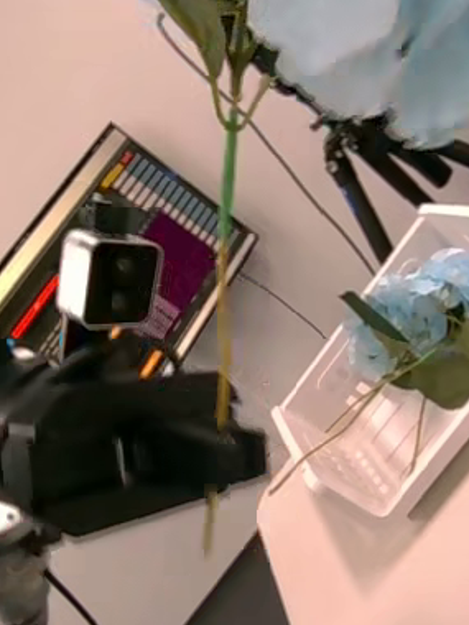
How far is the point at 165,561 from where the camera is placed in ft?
8.685

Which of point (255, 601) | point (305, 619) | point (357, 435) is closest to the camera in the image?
point (305, 619)

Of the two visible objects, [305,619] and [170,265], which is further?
[170,265]

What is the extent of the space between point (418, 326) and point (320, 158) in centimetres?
176.8

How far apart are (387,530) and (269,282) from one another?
176.9 centimetres

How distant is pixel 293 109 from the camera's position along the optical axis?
2.379 metres

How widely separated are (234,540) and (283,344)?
889 millimetres

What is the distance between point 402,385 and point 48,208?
5.435ft

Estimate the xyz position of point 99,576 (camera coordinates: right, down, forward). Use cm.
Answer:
(-56.2, 110.0, 260.4)

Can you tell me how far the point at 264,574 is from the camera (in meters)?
2.462

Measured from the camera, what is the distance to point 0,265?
210.3cm

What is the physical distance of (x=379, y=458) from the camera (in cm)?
82.3

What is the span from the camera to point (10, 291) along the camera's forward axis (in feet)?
6.870

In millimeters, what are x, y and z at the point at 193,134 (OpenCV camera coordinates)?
(-145, -626, 2342)

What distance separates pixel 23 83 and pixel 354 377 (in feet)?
5.834

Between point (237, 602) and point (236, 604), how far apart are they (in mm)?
11

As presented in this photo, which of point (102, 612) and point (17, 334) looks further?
point (102, 612)

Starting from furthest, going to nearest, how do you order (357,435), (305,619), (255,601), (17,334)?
(255,601) → (17,334) → (357,435) → (305,619)

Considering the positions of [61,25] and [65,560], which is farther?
[65,560]

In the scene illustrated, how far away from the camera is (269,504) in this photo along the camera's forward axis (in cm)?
104.7

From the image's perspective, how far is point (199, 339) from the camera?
7.912ft

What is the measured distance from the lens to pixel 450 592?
59.7 cm

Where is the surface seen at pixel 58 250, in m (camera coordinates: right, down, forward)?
(-0.581, -0.201, 2.160)
